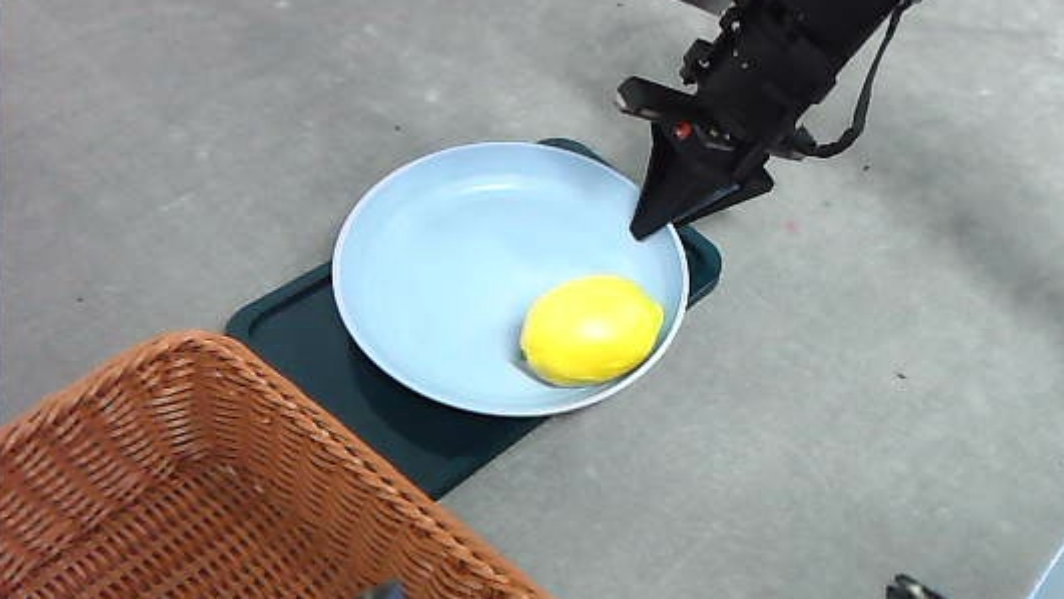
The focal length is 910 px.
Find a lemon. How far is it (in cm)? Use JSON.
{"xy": [592, 331], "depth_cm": 48.6}
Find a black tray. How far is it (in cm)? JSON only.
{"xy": [395, 415], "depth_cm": 49.7}
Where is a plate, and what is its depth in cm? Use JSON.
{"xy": [451, 245], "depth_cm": 56.9}
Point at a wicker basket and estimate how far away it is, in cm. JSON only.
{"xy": [133, 527], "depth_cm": 43.8}
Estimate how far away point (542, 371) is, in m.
0.501
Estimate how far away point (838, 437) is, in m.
0.527
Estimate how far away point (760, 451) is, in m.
0.515
